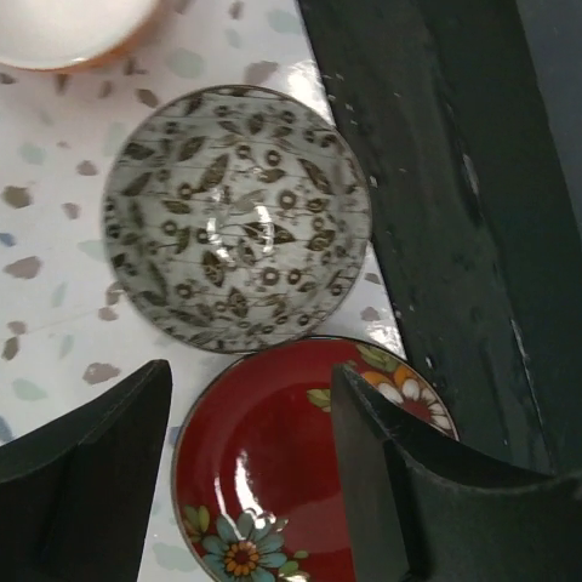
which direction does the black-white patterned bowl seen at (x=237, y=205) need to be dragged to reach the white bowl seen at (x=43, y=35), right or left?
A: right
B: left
B
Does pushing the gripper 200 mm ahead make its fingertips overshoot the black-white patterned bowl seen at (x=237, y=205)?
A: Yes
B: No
A
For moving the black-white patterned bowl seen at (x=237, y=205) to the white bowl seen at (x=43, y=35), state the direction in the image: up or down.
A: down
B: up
B
